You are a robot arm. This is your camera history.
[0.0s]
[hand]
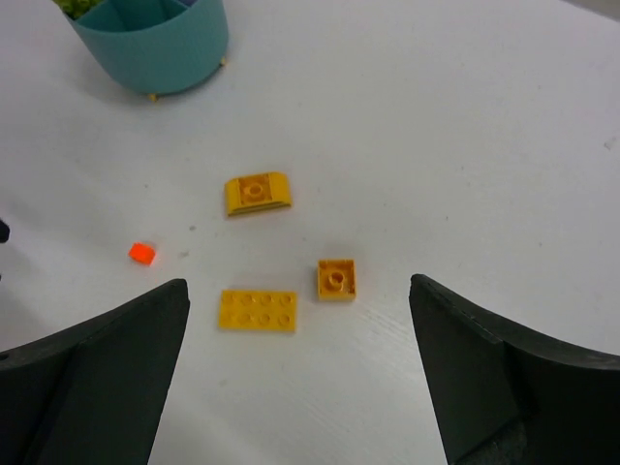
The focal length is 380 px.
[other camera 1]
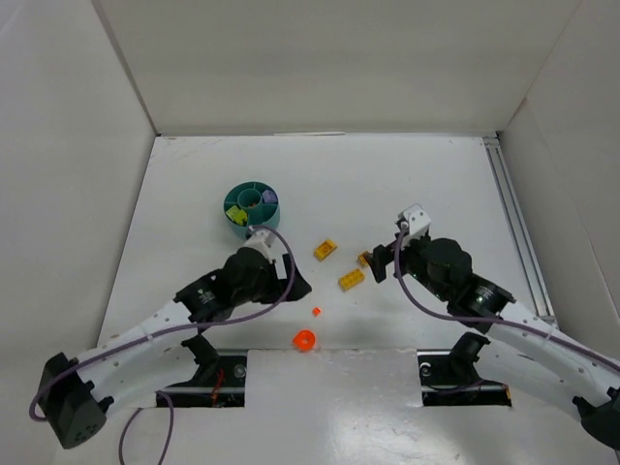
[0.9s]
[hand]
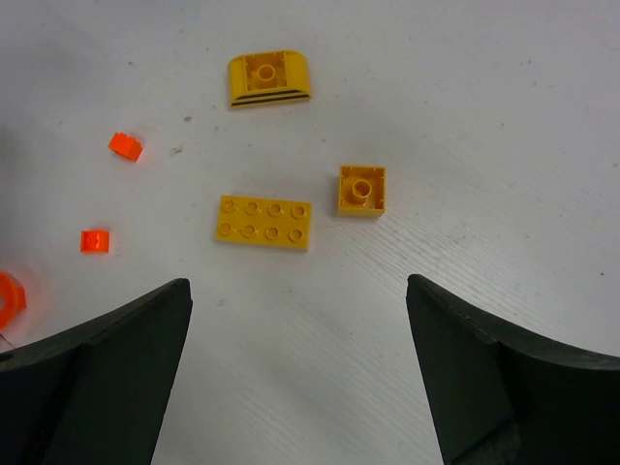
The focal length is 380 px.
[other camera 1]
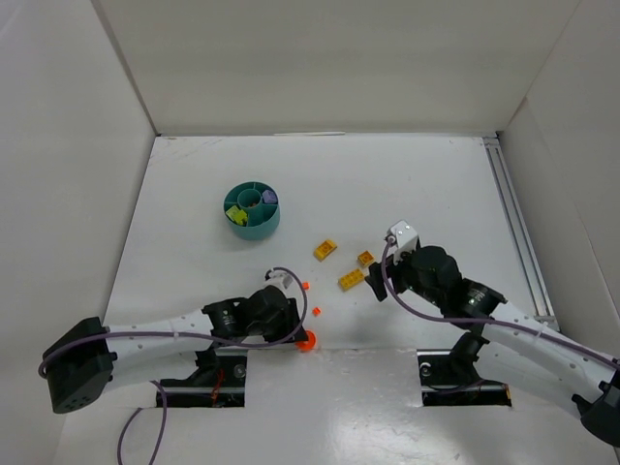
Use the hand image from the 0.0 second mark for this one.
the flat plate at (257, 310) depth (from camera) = 31.6 cm
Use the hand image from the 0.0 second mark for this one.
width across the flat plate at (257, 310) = 3.2 cm
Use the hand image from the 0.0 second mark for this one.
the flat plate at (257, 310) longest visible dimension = 6.3 cm
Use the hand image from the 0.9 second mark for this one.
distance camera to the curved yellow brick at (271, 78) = 27.8 cm
